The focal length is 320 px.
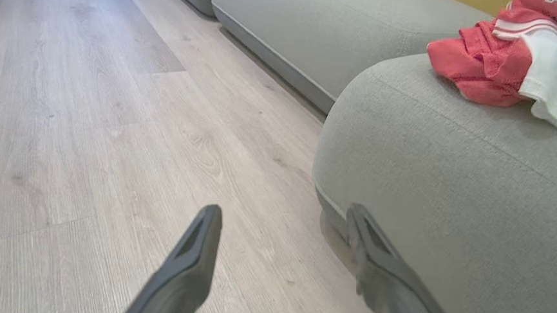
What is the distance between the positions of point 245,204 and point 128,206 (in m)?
0.233

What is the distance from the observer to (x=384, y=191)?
0.439 meters

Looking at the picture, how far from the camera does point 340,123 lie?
506 millimetres

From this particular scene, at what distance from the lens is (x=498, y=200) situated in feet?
1.035

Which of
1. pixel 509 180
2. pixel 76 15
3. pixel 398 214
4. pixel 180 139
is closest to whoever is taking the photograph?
pixel 509 180

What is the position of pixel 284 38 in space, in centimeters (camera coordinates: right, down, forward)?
(2.1, -39.0, 105.9)

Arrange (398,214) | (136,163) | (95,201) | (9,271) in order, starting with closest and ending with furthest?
(398,214) < (9,271) < (95,201) < (136,163)

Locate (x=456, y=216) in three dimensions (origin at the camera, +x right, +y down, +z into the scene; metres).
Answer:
(0.206, 0.070, 0.351)

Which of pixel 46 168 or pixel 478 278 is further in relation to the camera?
pixel 46 168

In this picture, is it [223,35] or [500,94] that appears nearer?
[500,94]

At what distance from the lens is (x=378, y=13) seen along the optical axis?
772 millimetres

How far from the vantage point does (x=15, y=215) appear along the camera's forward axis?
580 mm

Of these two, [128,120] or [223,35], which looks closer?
[128,120]

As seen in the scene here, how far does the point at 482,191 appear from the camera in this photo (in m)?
0.327

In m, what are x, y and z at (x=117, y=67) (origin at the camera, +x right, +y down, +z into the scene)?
(-0.555, -0.309, 1.120)

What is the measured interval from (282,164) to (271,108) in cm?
28.8

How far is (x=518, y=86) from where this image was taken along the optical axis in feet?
1.135

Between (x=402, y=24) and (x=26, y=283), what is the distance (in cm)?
87.7

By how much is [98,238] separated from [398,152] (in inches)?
20.80

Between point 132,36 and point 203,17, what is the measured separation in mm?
465

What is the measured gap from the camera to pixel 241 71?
4.044ft

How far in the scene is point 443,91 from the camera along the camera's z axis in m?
0.409

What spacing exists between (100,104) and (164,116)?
0.616ft
